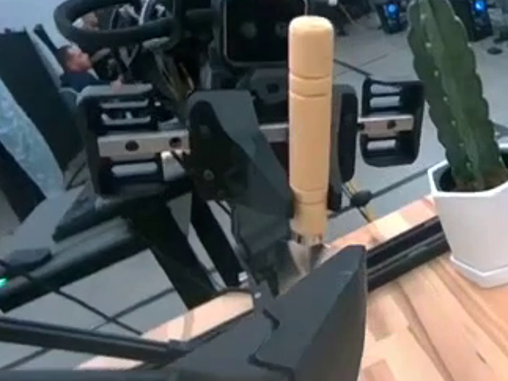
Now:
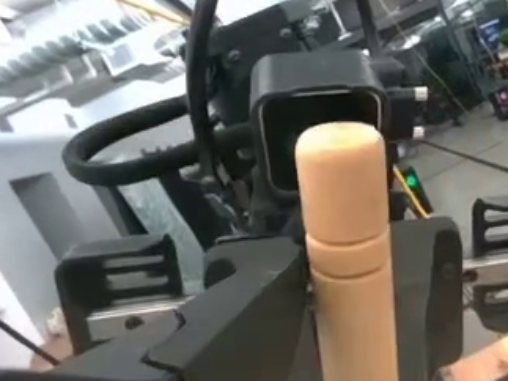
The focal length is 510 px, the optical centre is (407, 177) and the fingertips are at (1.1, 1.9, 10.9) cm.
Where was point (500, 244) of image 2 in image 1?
[380, 109]
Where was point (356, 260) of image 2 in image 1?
[317, 87]
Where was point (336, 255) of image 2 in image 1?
[308, 84]
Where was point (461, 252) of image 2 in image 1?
[357, 109]
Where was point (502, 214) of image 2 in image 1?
[382, 88]
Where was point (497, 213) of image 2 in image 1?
[380, 87]
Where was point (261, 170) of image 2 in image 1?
[220, 46]
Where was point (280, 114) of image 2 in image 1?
[237, 6]
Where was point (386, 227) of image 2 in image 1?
[330, 74]
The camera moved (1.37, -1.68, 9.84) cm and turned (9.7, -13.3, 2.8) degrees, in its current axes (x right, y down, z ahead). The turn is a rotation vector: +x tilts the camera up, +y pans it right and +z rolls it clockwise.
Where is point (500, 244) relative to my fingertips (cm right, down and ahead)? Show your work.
Match in image 1: (380, 109)
Lens distortion: small
Without the rotation = (380, 109) rotated by (-9.7, 13.3, -2.8) degrees = (498, 194)
Disparity in y = 194 - 244 = -50 px
Pixels from centre = 194 - 177 = 17 px
Depth = (focal length * move down - pixels from centre * move ahead) / disparity = (510 * (-1.68) - 17 * 9.84) / (-50) = (-856.8 - 167.28) / (-50) = -1024.08 / (-50) = 20.5 cm
Right of the camera = (x - centre x) * depth / focal length = (500 - 407) * 20.5 / 510 = 3.7 cm
Down from the camera = (y - centre y) * depth / focal length = (244 - 177) * 20.5 / 510 = 2.7 cm
From the fingertips = (right, down, depth) - fingertips = (3.7, 2.7, 20.5) - (1.1, 1.9, 10.9) = (2.6, 0.8, 9.6) cm
Between the fingers? no
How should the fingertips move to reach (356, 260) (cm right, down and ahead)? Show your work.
Match in image 1: (317, 87)
Lens distortion: small
Without the rotation = (317, 87) rotated by (-9.7, 13.3, -2.8) degrees = (435, 177)
Disparity in y = 177 - 260 = -83 px
Pixels from centre = 177 - 177 = 0 px
Depth = (focal length * move down - pixels from centre * move ahead) / disparity = (510 * (-1.68) - 0 * 9.84) / (-83) = (-856.8 - 0) / (-83) = -856.8 / (-83) = 10.3 cm
Right of the camera = (x - centre x) * depth / focal length = (356 - 407) * 10.3 / 510 = -1.0 cm
Down from the camera = (y - centre y) * depth / focal length = (260 - 177) * 10.3 / 510 = 1.7 cm
From the fingertips = (right, down, depth) - fingertips = (-1.0, 1.7, 10.3) - (1.1, 1.9, 10.9) = (-2.1, -0.2, -0.6) cm
Between the fingers? maybe
